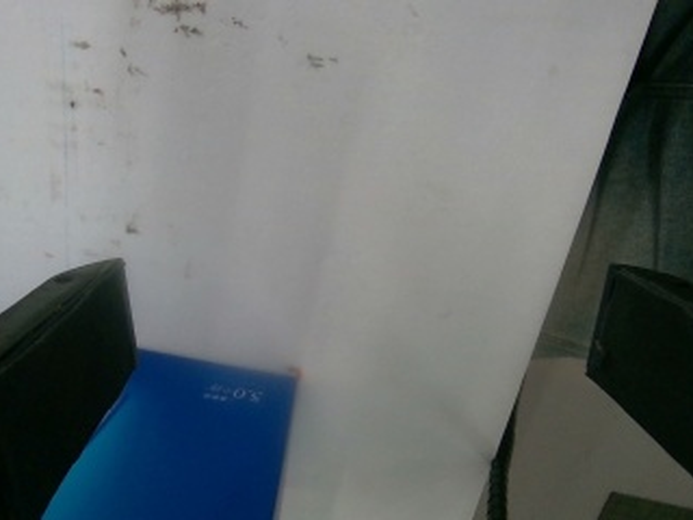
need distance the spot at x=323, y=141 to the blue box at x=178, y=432 17.4 centimetres
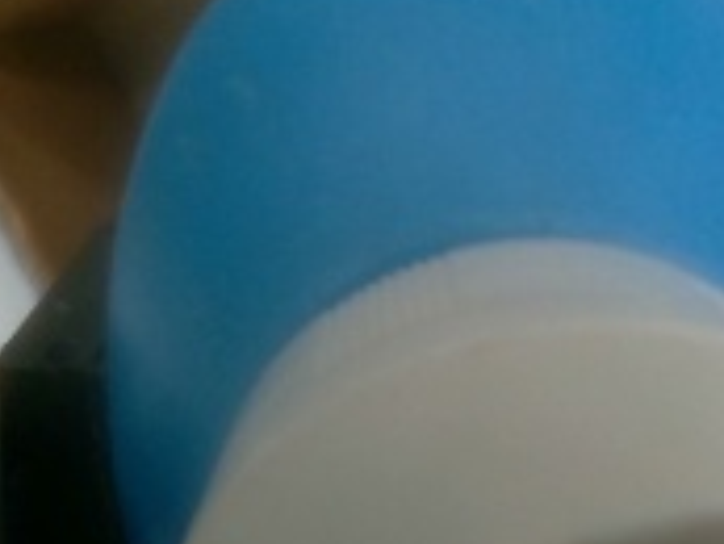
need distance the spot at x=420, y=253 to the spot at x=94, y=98 32.3 centimetres
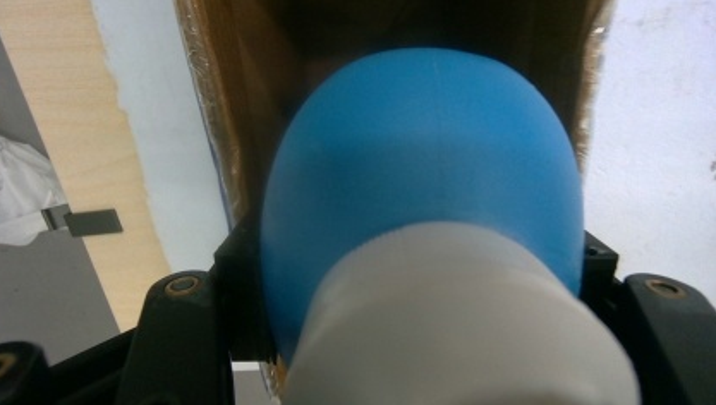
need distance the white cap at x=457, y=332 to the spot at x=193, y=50 8.7 centimetres
